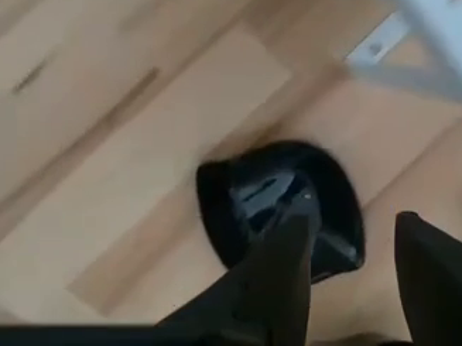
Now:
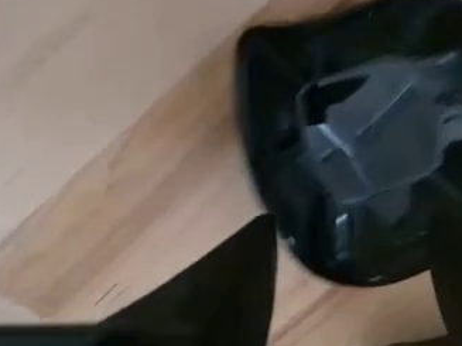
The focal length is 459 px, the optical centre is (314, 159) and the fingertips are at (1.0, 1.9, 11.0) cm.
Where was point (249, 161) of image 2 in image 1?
[207, 232]
